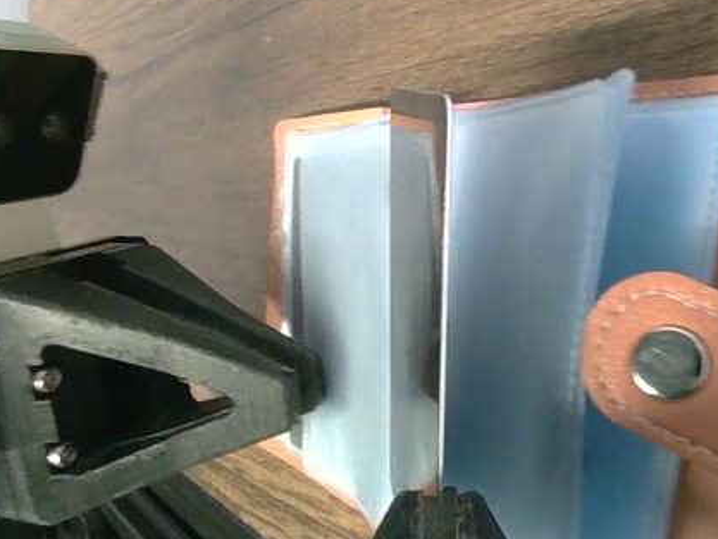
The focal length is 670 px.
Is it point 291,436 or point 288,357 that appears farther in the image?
point 291,436

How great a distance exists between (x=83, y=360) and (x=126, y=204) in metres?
0.194

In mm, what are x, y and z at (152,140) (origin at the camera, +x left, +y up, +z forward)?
(99, 62, 339)

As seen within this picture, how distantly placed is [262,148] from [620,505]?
0.175m

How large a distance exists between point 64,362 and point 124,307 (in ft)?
0.076

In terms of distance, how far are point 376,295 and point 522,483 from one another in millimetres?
56

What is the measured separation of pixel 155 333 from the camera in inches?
6.83

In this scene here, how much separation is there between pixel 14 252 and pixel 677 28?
188 millimetres

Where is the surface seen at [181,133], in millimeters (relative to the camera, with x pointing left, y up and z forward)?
(78, 60, 309)

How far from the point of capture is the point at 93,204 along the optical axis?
0.421 m

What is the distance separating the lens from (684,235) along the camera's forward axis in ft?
0.346

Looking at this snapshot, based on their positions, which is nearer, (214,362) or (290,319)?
(214,362)

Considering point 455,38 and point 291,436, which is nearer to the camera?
point 455,38

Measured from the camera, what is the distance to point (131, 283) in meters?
0.200

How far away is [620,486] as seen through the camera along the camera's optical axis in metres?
0.109

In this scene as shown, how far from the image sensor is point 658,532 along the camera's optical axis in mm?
104

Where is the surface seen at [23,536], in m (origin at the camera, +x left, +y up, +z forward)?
(0.196, -0.157, 0.407)

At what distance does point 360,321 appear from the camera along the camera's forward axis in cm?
16.1

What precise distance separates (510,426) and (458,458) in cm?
1.3

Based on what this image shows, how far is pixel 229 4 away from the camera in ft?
0.899

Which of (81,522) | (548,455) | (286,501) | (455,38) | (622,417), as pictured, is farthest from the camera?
(81,522)

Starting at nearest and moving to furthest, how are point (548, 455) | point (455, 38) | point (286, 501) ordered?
point (548, 455), point (455, 38), point (286, 501)

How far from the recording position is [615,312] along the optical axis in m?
0.088
